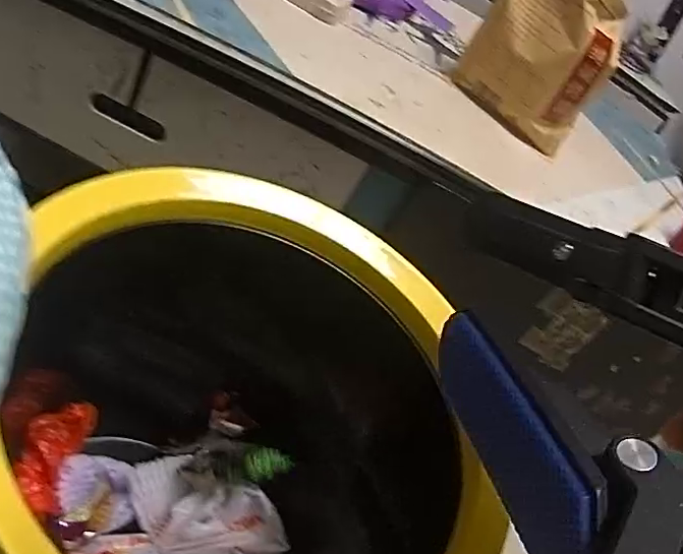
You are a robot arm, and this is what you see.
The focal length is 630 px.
**Distance from the white plastic bag located at (176, 522) to the point located at (278, 36)? Use meters.**
approximately 0.561 m

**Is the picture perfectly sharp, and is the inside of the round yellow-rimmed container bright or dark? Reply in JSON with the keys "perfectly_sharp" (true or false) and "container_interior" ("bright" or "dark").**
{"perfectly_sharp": false, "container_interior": "dark"}

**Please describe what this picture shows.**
A black bin with a yellow rim holds some crumpled plastic and other rubbish, next to a pale and blue tabletop with a brown paper bag on it.

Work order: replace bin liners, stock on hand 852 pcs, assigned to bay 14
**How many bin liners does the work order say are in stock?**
The work order lists 852 pcs in stock.

**For the white plastic bag located at (176, 522) and the spot at (66, 302), which is farther from the camera?**
the white plastic bag located at (176, 522)

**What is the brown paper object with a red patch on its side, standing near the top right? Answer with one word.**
Bag

